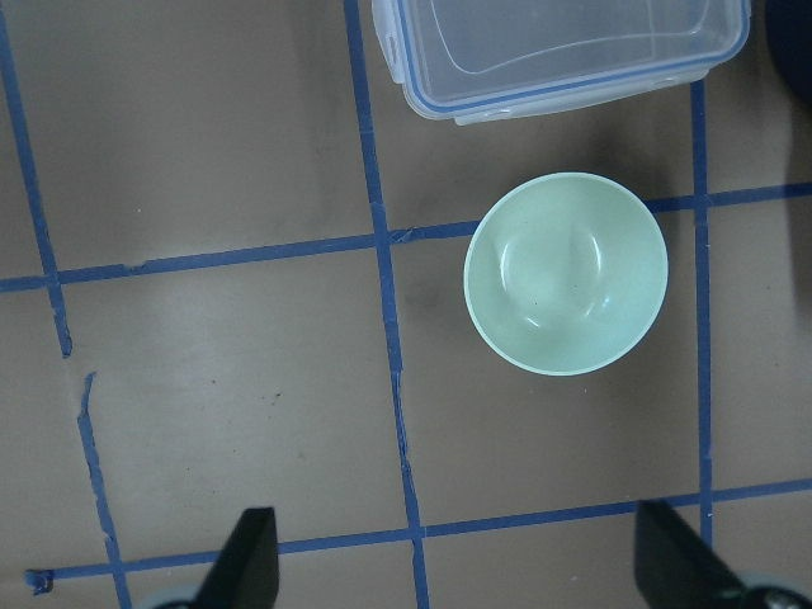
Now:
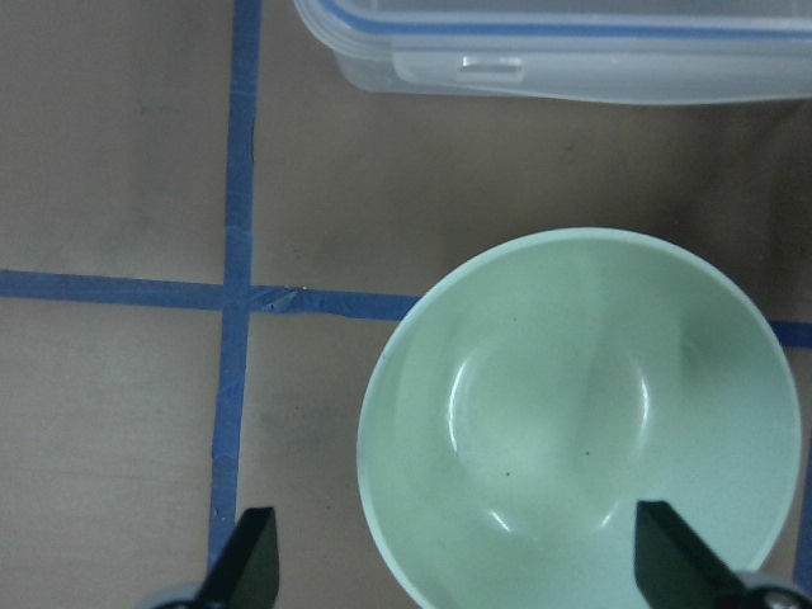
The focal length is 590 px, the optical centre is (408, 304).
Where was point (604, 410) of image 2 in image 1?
[580, 261]
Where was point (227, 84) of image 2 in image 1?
[358, 129]
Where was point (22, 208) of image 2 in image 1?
[266, 213]
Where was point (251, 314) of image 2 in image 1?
[390, 246]
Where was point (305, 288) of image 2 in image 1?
[415, 227]
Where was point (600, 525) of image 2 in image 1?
[584, 317]
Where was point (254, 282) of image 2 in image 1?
[389, 229]
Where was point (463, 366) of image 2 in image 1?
[504, 252]
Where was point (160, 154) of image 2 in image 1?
[330, 172]
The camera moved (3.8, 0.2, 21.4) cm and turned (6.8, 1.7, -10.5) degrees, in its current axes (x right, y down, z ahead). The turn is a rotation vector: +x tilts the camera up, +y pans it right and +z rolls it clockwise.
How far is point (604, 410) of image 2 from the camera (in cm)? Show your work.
Same point in image 1: (580, 261)
Lens distortion: small
Corrected for the turn = (580, 261) rotated by (-6.8, -1.7, 10.5) degrees = (560, 361)
Parallax in y = 361 − 410 = -49 px
Pixels from centre = 361 − 304 = 57 px
Depth = (focal length × move down − pixels from centre × move ahead) ÷ parallax = (590 × 0.2 − 57 × 21.4) ÷ (-49) = (118 − 1219.8) ÷ (-49) = -1101.8 ÷ (-49) = 22.5 cm
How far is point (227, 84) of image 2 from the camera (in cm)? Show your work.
Same point in image 1: (358, 129)
Lens distortion: small
Corrected for the turn = (358, 129) rotated by (-6.8, -1.7, 10.5) degrees = (368, 195)
Parallax in x = 368 − 227 = 141 px
Pixels from centre = 368 − 408 = -40 px
Depth = (focal length × move right − pixels from centre × move ahead) ÷ parallax = (590 × 3.8 − (-40) × 21.4) ÷ 141 = (2242 − (-856)) ÷ 141 = 3098 ÷ 141 = 22.0 cm
